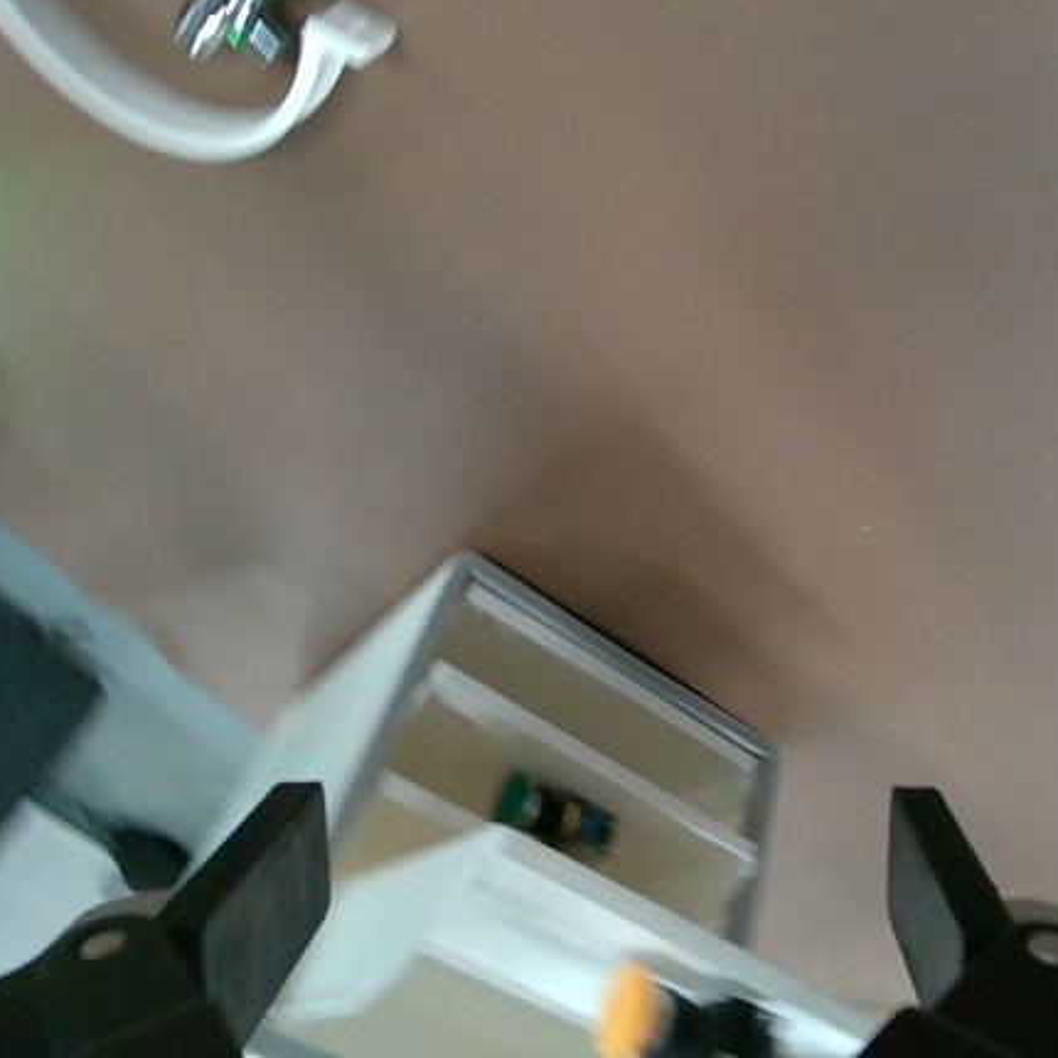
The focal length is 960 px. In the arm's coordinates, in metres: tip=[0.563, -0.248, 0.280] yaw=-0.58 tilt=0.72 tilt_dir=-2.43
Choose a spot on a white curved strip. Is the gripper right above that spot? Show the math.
White curved strip: pixel (345, 35)
Where the gripper would land: (810, 128)
Error right in the picture ≈ -0.180 m
Error up in the picture ≈ 0.028 m
Picture right, in the arm's axes = (cos(yaw), sin(yaw)) = (cos(-0.58), sin(-0.58)) = (0.836, -0.548)
Picture up, in the arm's axes = (-sin(yaw), cos(yaw)) = (0.548, 0.836)
Move = error right × picture right + error up × picture up = -0.180 × (0.836, -0.548) + 0.028 × (0.548, 0.836) = (-0.135, 0.122) m
New position = tip + move = (0.563, -0.248) + (-0.135, 0.122) = (0.428, -0.126) m
Distance to move = √((-0.135)² + 0.122²) = 0.182 m
Lined up (within 0.02 m)? 0.182 ≥ 0.02, so no
